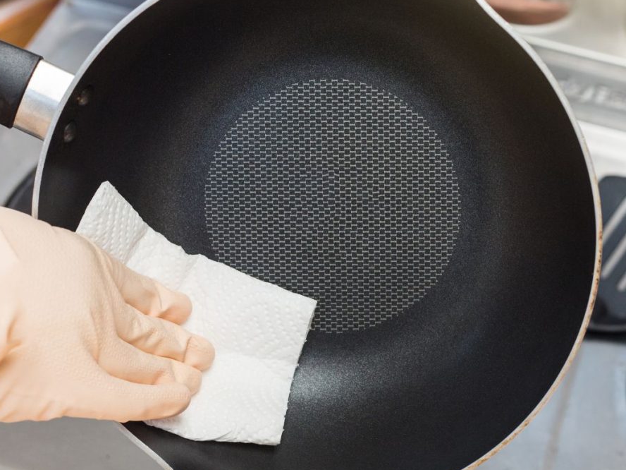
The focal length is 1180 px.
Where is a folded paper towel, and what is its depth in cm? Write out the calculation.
Position in the image: (223, 320)
Endpoints: (106, 181), (283, 426)
Size in the image = sqrt((283 - 106)^2 + (426 - 181)^2) = 302 px
True size ≈ 14.5 cm
Distance from the camera = focal length * true size / size in the image = 1180 * 14.5 / 302 = 56.7 cm
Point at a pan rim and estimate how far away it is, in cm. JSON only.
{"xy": [538, 65], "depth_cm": 49.3}
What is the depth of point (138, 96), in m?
0.57
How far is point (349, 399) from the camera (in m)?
0.58
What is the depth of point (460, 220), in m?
0.57
